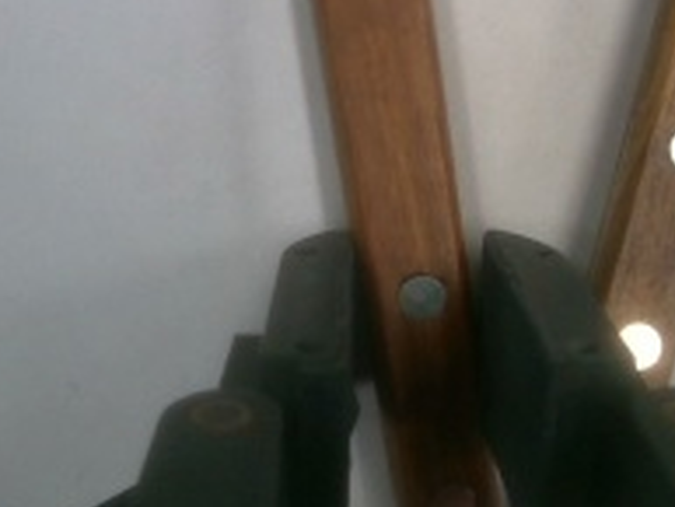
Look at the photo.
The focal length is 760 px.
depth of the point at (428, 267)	9 centimetres
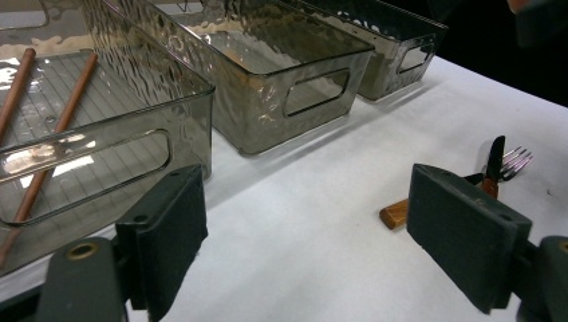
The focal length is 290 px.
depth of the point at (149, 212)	7 centimetres
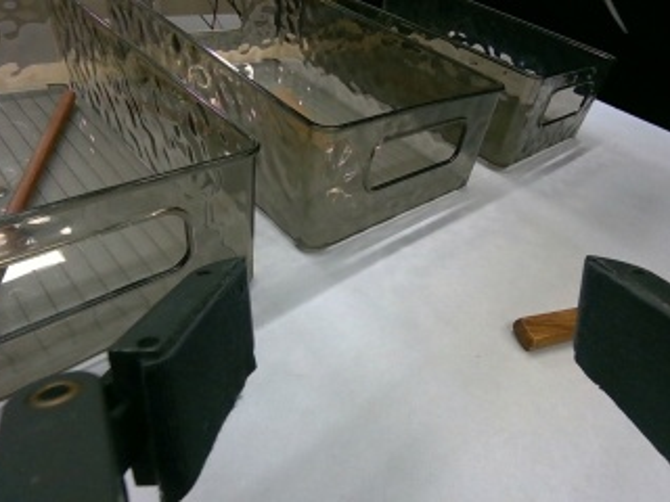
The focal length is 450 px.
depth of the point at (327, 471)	17 centimetres
